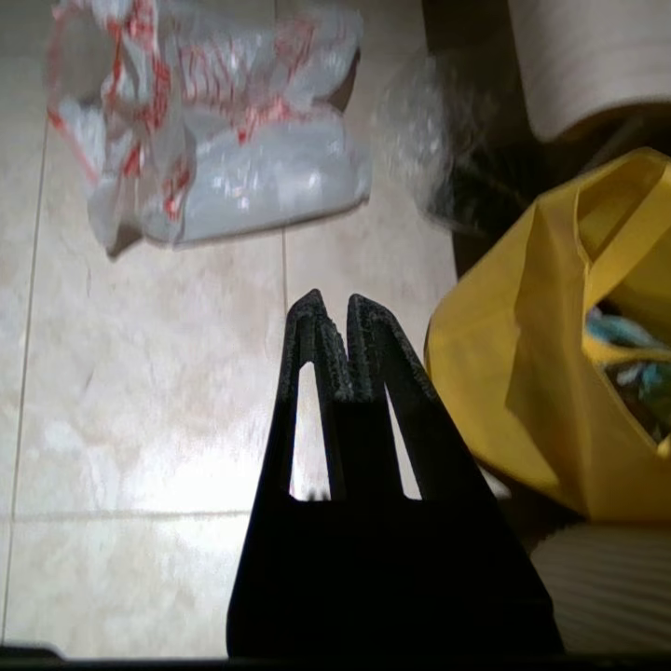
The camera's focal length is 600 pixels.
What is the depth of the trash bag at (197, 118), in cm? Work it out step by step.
Real span ≈ 33.9 cm
Edge pixels: (56, 127), (335, 110)
Apparent span = √((335 − 56)² + (127 − 110)²) = 280 px
Distance = focal length × real span ÷ apparent span = 600 × 33.9 ÷ 280 = 72.6 cm
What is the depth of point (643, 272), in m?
0.459
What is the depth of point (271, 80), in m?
0.690
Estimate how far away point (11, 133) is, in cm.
76.7
